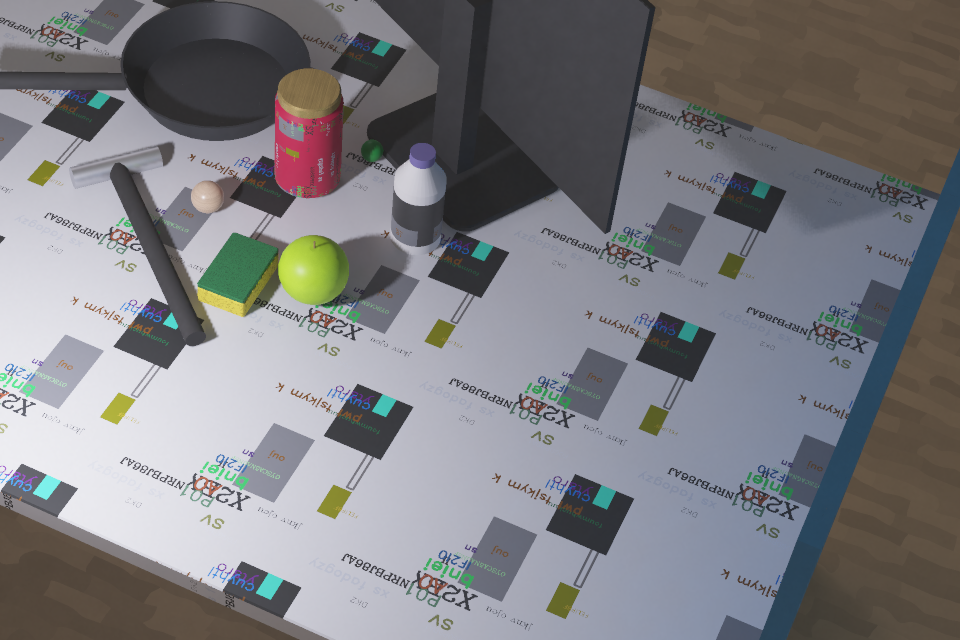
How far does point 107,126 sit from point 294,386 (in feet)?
1.565

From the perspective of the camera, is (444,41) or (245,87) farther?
(245,87)

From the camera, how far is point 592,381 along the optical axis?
2.179 metres

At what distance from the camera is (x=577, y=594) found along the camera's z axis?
1990 millimetres

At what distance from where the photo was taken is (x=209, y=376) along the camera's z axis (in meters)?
2.136

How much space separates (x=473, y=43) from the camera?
2.202m

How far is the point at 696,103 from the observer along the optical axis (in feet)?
12.382

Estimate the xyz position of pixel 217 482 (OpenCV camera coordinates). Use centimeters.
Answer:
(-28.3, 17.5, 204.3)

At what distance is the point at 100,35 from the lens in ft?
8.164

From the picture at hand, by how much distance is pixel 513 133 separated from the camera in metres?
2.258

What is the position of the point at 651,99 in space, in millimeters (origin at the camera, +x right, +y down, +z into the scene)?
(226, -291, 2499)

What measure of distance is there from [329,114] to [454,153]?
0.612 feet

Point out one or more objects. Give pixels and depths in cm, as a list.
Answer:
- pan (196, 69): 245.6 cm
- ball (372, 150): 235.8 cm

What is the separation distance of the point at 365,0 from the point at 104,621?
3.412 ft

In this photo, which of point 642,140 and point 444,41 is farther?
point 642,140

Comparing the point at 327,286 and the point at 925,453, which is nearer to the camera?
the point at 327,286

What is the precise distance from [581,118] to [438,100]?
266 millimetres

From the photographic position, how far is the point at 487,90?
7.436 feet
